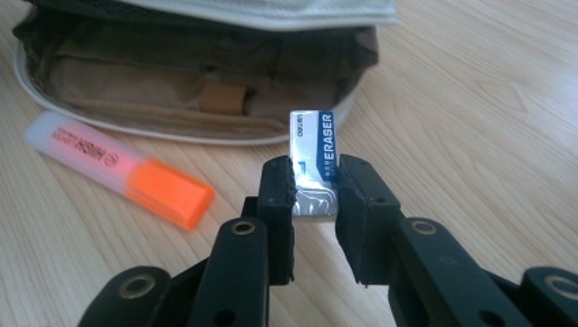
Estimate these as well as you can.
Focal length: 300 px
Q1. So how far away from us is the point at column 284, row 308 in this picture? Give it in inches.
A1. ~5.2 in

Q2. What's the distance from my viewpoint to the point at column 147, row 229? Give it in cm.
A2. ~15.2 cm

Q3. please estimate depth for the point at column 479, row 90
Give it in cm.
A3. ~18.0 cm

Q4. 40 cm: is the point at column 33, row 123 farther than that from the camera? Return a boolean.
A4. False

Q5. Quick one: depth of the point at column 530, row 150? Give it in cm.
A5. ~15.9 cm

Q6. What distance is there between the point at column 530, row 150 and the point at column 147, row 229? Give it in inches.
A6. ~8.2 in

